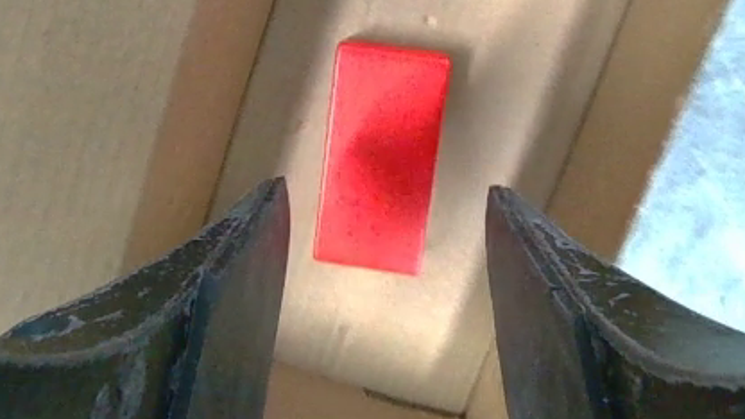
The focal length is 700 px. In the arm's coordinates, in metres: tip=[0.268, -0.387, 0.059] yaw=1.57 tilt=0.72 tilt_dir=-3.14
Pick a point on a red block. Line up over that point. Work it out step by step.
Red block: pixel (384, 153)
Going straight down, the gripper lands at: (401, 170)
Gap right in the picture ≈ -0.004 m
Gap up in the picture ≈ 0.005 m
Picture right, in the arm's axes = (cos(yaw), sin(yaw)) = (cos(1.57), sin(1.57)) = (0.001, 1.000)
Picture up, in the arm's axes = (-sin(yaw), cos(yaw)) = (-1.000, 0.001)
Move = gap right × picture right + gap up × picture up = -0.004 × (0.001, 1.000) + 0.005 × (-1.000, 0.001) = (-0.005, -0.004) m
Goal = tip + move = (0.268, -0.387) + (-0.005, -0.004) = (0.263, -0.391) m
Length of the move = √((-0.005)² + (-0.004)²) = 0.006 m
Lined up to begin with (within 0.02 m)? 0.006 < 0.02, so yes
